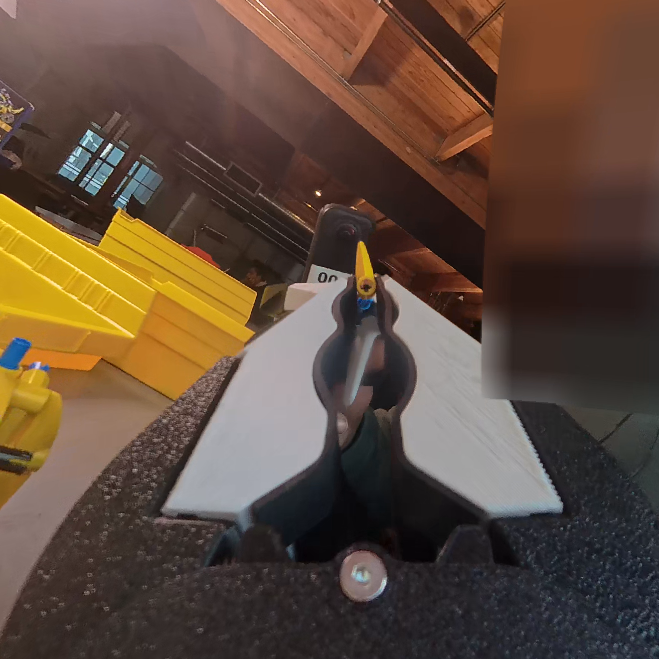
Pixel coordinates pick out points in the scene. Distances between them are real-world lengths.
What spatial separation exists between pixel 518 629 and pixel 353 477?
0.373 meters

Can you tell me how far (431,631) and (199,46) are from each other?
4.933 metres

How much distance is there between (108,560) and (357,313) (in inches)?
3.77

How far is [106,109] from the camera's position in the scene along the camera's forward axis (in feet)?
15.436

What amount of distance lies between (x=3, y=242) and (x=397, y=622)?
599 millimetres

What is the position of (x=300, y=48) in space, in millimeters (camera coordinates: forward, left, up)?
(3712, 222, 2611)

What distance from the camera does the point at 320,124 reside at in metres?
4.144

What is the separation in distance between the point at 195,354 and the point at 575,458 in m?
0.463

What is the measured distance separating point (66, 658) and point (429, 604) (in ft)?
0.143

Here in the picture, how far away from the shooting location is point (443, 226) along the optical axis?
441.3 cm

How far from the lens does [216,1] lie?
3.676 metres

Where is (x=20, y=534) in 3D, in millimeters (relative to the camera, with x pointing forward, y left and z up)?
(208, 140, -95)

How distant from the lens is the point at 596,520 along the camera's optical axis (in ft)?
0.192

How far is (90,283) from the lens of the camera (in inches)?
18.40

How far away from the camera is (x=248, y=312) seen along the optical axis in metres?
0.828

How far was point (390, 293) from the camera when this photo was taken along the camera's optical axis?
0.397ft

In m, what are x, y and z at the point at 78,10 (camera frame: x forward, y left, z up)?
(0.647, 0.371, 0.485)

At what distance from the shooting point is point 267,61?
4.007 m
